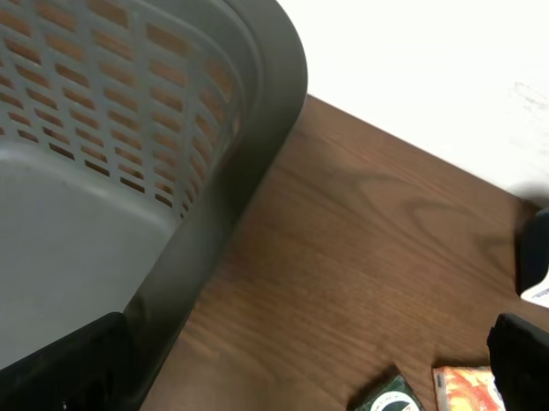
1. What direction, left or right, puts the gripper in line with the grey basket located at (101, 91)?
left
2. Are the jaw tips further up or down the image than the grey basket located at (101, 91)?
down
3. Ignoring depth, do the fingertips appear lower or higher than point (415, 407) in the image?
higher
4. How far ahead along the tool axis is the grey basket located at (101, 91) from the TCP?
19.6 cm
